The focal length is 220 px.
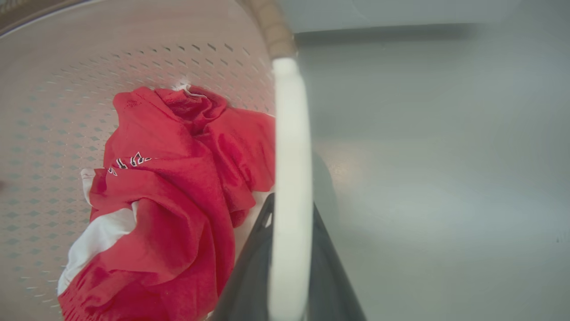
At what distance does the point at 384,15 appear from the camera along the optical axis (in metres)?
0.156

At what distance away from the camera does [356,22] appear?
16.5 cm
